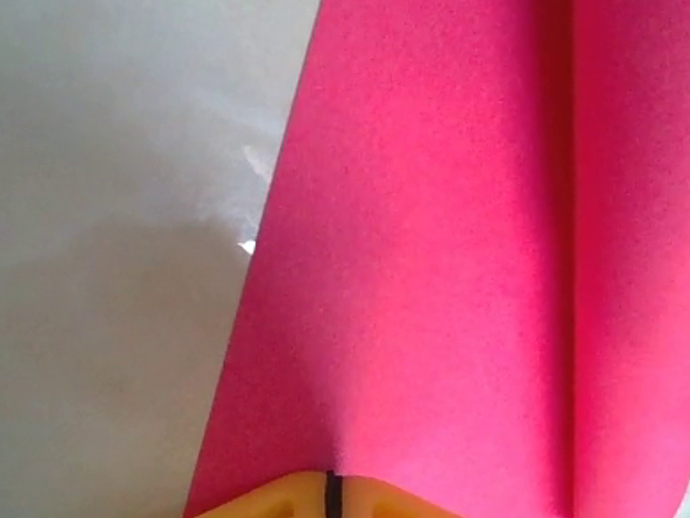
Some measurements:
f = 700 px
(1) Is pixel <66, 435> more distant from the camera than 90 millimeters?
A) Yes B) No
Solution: B) No
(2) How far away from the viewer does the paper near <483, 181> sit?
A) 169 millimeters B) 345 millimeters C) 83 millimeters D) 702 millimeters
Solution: C) 83 millimeters
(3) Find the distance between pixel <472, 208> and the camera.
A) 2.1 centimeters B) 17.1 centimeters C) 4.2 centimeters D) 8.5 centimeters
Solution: D) 8.5 centimeters
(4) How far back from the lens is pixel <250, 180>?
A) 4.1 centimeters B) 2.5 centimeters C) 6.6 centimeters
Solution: C) 6.6 centimeters
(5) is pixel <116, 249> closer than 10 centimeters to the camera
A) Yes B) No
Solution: A) Yes
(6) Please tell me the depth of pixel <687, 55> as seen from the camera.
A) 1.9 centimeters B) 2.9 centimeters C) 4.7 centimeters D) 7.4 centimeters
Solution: D) 7.4 centimeters
